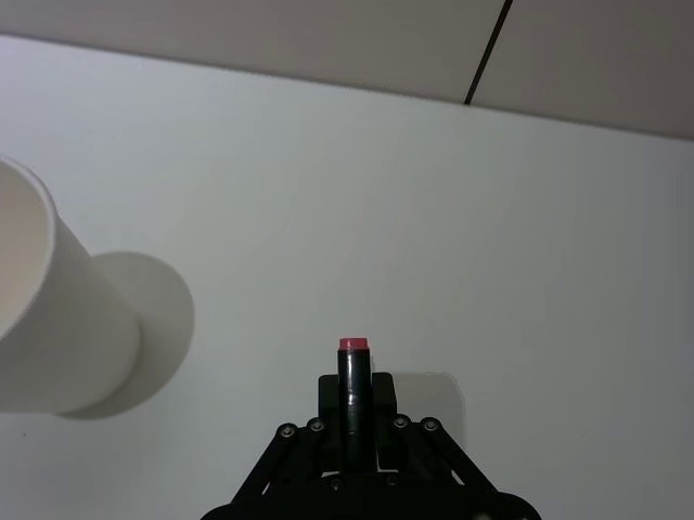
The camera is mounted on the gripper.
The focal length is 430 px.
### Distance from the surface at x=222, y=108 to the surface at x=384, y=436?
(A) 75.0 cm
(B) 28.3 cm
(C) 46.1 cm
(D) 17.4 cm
B

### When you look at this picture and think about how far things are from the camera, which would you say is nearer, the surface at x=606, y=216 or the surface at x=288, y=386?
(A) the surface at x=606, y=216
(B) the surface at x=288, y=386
B

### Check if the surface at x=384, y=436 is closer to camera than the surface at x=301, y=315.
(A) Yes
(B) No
A

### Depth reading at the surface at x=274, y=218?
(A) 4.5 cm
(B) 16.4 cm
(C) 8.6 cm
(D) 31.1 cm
D

